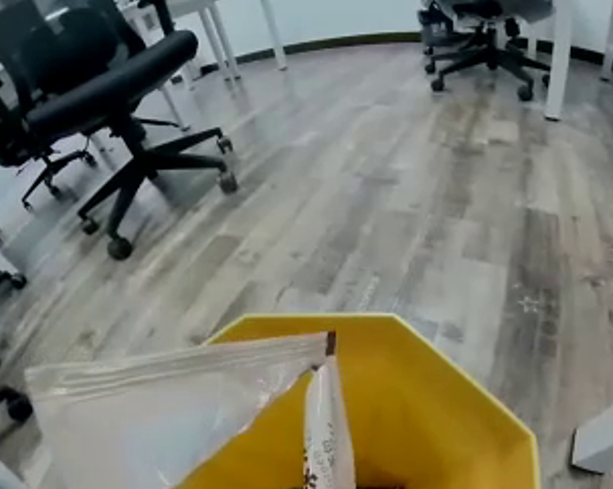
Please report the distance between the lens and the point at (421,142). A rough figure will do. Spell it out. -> Ninety-six centimetres.
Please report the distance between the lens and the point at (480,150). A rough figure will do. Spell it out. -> Eighty-seven centimetres.
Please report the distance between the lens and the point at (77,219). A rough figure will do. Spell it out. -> One hundred thirty centimetres.
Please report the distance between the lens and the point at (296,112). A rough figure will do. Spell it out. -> One hundred forty-seven centimetres.
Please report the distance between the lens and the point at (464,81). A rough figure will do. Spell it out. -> One hundred forty-four centimetres.
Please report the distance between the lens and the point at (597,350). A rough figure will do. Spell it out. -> Thirty-five centimetres.
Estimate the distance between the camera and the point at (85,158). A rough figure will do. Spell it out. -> Two hundred fifteen centimetres.
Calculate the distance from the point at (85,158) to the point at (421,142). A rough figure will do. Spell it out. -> Two hundred thirty-five centimetres.
